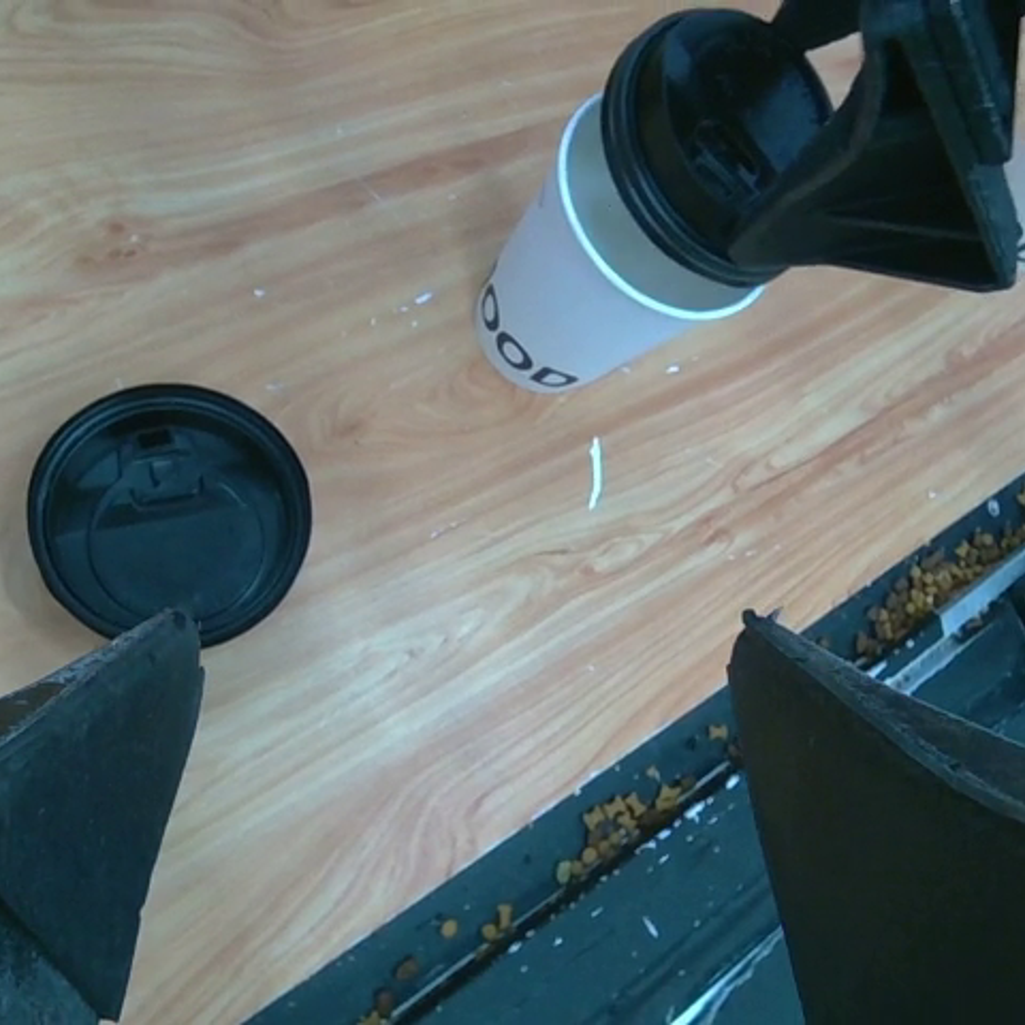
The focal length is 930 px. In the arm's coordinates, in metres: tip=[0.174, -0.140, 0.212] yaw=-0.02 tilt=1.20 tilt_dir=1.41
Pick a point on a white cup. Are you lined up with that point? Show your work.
White cup: pixel (586, 300)
Going straight down, the gripper lands at: (270, 716)
Error right in the picture ≈ 0.084 m
Error up in the picture ≈ 0.138 m
Picture right, in the arm's axes = (cos(yaw), sin(yaw)) = (cos(-0.02), sin(-0.02)) = (1.000, -0.020)
Picture up, in the arm's axes = (-sin(yaw), cos(yaw)) = (0.020, 1.000)
Move = error right · picture right + error up · picture up = 0.084 · (1.000, -0.020) + 0.138 · (0.020, 1.000) = (0.087, 0.136) m
New position = tip + move = (0.174, -0.140) + (0.087, 0.136) = (0.261, -0.004) m
Distance to move = √(0.087² + 0.136²) = 0.161 m
Lined up (within 0.02 m)? 0.161 ≥ 0.02, so no
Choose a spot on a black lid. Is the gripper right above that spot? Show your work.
Black lid: pixel (171, 502)
Going straight down, the gripper lands at: (270, 716)
Error right in the picture ≈ -0.042 m
Error up in the picture ≈ 0.070 m
Picture right, in the arm's axes = (cos(yaw), sin(yaw)) = (cos(-0.02), sin(-0.02)) = (1.000, -0.020)
Picture up, in the arm's axes = (-sin(yaw), cos(yaw)) = (0.020, 1.000)
Move = error right · picture right + error up · picture up = -0.042 · (1.000, -0.020) + 0.070 · (0.020, 1.000) = (-0.041, 0.071) m
New position = tip + move = (0.174, -0.140) + (-0.041, 0.071) = (0.133, -0.069) m
Distance to move = √((-0.041)² + 0.071²) = 0.082 m
Lined up (within 0.02 m)? 0.082 ≥ 0.02, so no
